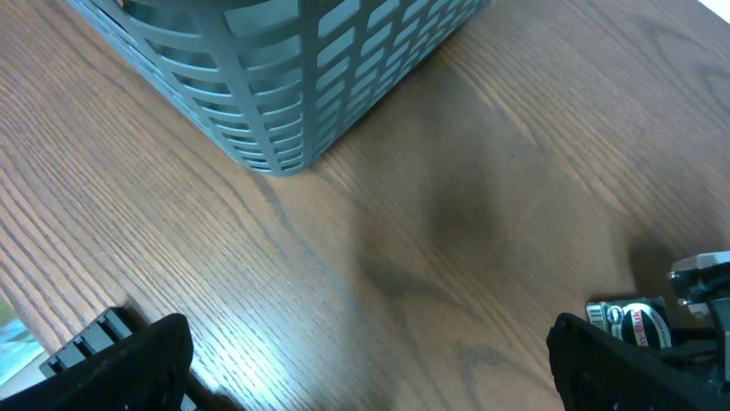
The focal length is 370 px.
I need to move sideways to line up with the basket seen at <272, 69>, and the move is 4.1cm to the left.
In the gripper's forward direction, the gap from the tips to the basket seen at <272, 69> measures 9.7cm.
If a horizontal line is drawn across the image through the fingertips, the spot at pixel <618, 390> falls below it.
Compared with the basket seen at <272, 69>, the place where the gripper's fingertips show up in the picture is lower.
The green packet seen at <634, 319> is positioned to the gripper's right.
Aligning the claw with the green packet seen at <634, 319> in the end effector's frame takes 23.8cm to the right and 16.2cm down.
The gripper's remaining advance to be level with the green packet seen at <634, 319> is 18.0cm.
